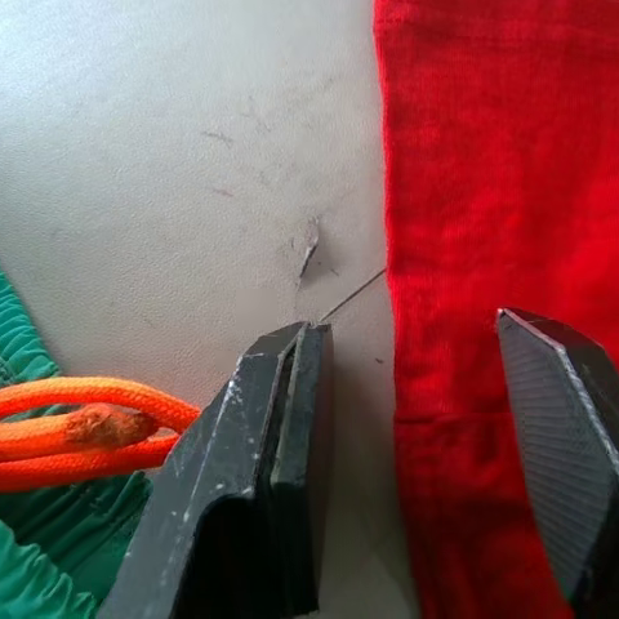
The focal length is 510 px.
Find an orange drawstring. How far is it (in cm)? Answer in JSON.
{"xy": [85, 444], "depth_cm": 7.4}
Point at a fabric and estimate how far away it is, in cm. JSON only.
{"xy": [579, 145], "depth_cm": 11.9}
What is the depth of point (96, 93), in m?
0.11
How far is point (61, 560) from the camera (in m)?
0.08
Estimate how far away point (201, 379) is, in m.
0.10
